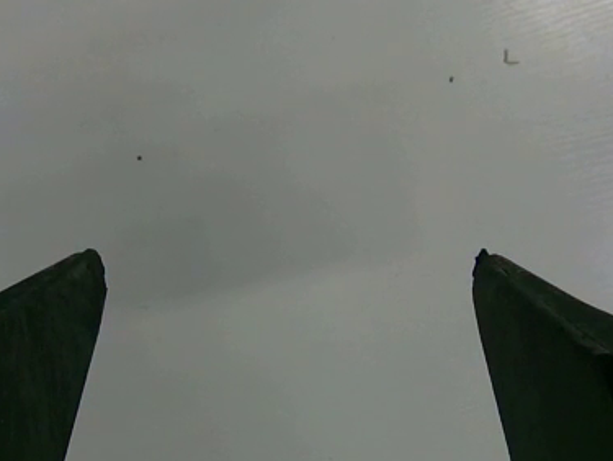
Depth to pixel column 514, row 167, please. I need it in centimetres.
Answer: 32.1cm
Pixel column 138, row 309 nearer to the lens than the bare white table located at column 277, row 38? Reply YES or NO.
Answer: NO
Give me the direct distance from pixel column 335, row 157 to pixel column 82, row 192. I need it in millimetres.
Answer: 147mm
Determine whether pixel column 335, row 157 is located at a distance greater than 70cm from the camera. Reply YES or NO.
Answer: NO
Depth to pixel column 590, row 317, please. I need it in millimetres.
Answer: 102mm
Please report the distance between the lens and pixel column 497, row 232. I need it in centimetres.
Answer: 33.3cm
